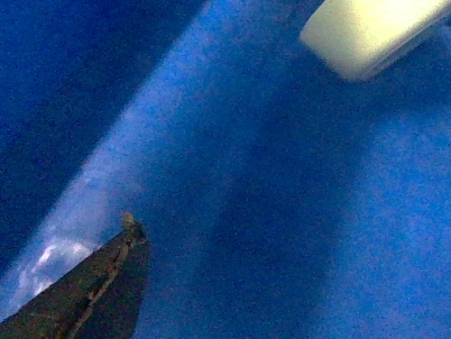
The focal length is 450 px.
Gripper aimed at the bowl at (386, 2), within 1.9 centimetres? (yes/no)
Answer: no
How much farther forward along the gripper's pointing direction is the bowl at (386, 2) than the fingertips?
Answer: roughly 20.4 centimetres
